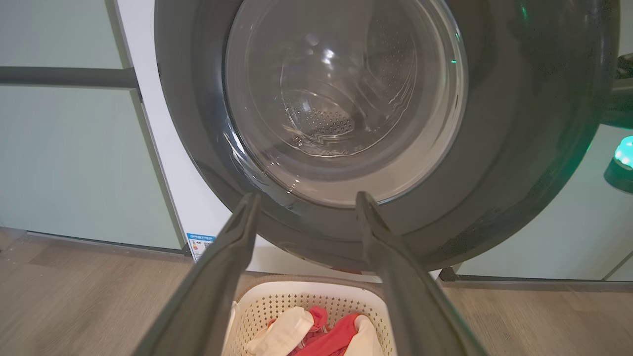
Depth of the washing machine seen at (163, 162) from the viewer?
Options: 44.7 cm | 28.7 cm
44.7 cm
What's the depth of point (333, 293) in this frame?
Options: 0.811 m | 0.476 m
0.476 m
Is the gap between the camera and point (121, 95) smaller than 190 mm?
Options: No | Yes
No
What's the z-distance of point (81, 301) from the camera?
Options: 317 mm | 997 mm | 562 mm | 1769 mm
562 mm
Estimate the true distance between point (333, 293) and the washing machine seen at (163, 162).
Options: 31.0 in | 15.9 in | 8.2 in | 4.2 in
15.9 in
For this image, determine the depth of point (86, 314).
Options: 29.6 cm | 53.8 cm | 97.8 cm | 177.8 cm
53.8 cm
